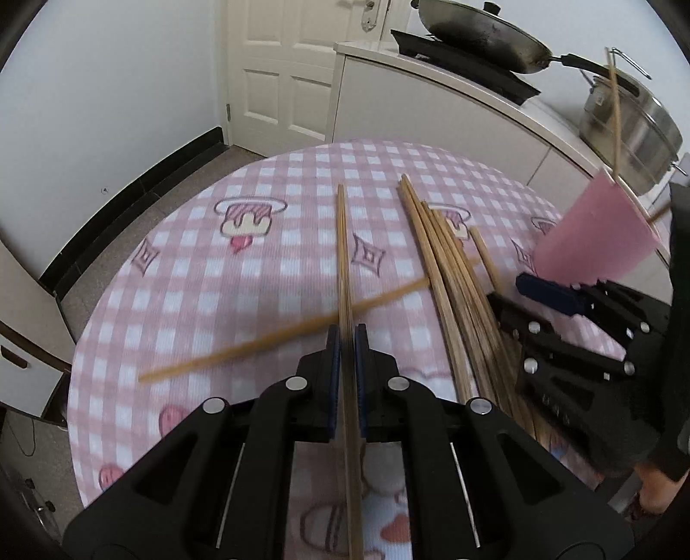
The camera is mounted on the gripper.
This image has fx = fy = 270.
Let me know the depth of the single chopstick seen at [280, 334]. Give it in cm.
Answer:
13.2 centimetres
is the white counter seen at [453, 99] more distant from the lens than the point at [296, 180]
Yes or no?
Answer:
yes
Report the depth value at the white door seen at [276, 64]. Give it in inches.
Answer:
35.4 inches
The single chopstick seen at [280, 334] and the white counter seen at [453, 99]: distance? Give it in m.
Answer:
0.413 metres
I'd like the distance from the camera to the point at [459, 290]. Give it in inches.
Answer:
6.2 inches
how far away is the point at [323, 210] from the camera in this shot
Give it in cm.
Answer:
18.8 centimetres
